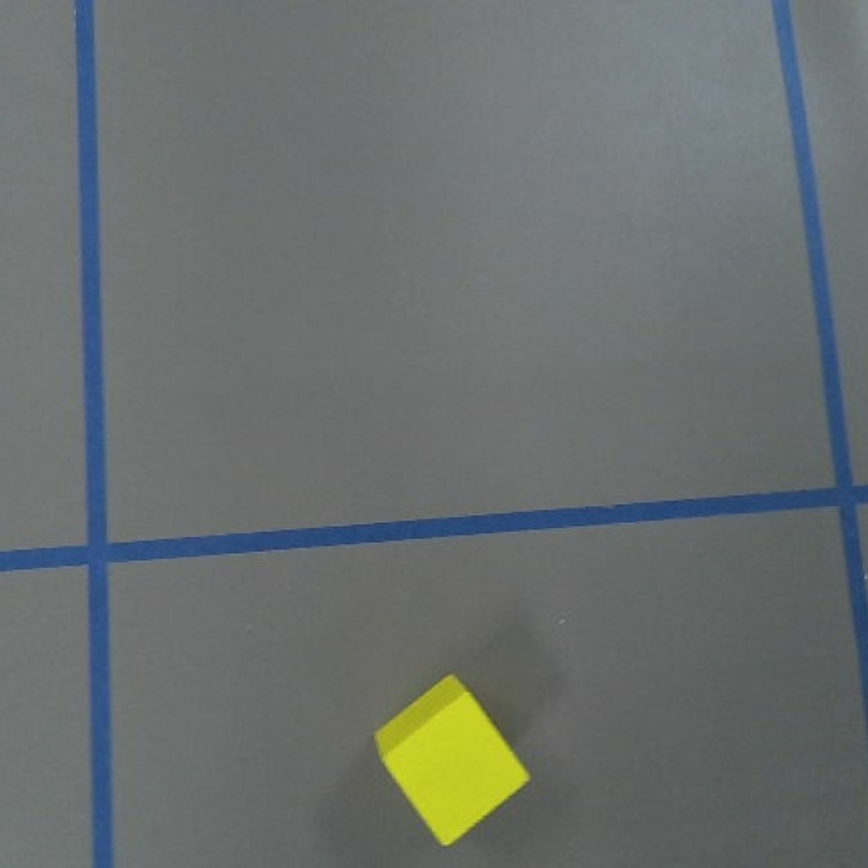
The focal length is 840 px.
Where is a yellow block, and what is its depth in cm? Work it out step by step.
Position in the image: (443, 751)
Edges: (410, 705), (487, 812)
Size in the image = √((487 - 410)² + (812 - 705)²) = 132 px
True size ≈ 6.1 cm
Depth = focal length · true size / size in the image = 840 · 6.1 / 132 = 38.8 cm
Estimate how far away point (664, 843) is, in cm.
43.3
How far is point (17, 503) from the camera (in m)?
0.432
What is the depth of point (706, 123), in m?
0.480
